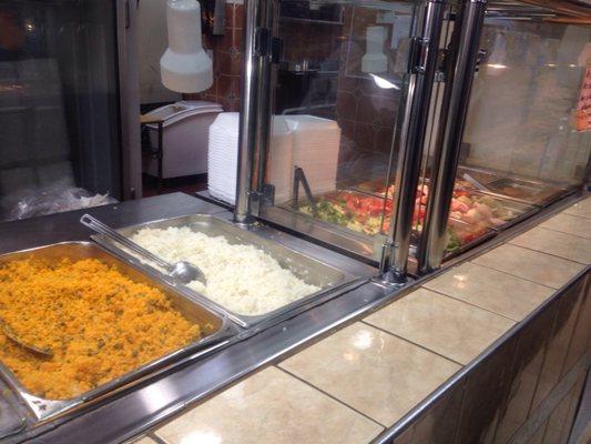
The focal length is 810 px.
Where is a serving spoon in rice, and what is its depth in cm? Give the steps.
Location: (172, 270)
Edge pixels: (80, 219), (205, 283)
Size in the image = √((205 − 80)² + (283 − 219)²) = 140 px
Real size ≈ 25.5 cm
Depth = focal length × real size / size in the image = 810 × 25.5 / 140 = 147.5 cm
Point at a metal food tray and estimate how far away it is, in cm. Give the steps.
Location: (247, 236)
Edge pixels: (94, 234), (360, 283)
Size in the image = √((360 − 94)² + (283 − 234)²) = 270 px
Real size ≈ 51.9 cm
Depth = focal length × real size / size in the image = 810 × 51.9 / 270 = 155.7 cm
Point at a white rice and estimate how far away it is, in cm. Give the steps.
Location: (227, 269)
Edge pixels: (139, 231), (305, 295)
Size in the image = √((305 − 139)² + (295 − 231)²) = 178 px
Real size ≈ 33.3 cm
Depth = focal length × real size / size in the image = 810 × 33.3 / 178 = 151.5 cm
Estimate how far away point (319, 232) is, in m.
1.628
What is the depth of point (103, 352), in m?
1.240
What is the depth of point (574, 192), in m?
2.205
